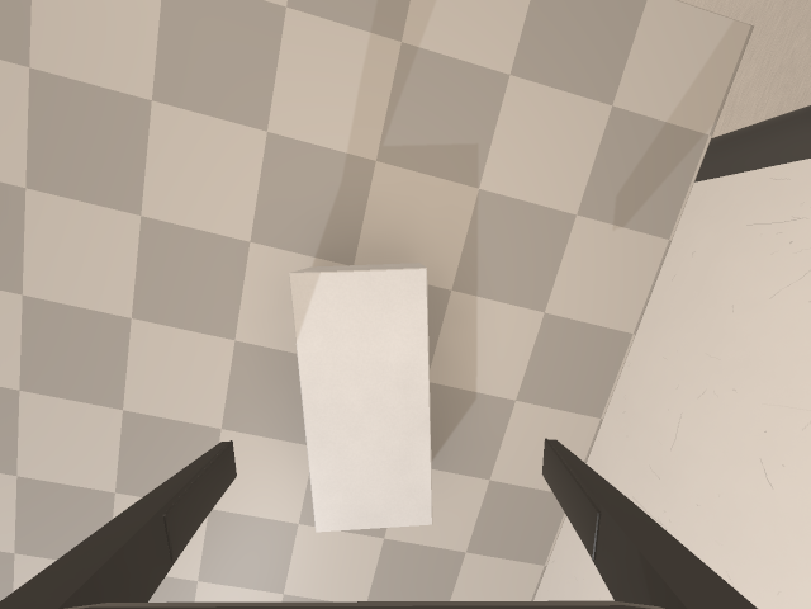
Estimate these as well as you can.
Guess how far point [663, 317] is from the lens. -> 32.7 centimeters
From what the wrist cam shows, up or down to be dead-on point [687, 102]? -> up
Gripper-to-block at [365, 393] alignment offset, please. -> left 1.0 centimeters, up 1.3 centimeters
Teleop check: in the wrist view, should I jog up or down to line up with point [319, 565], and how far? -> down 10.5 centimeters
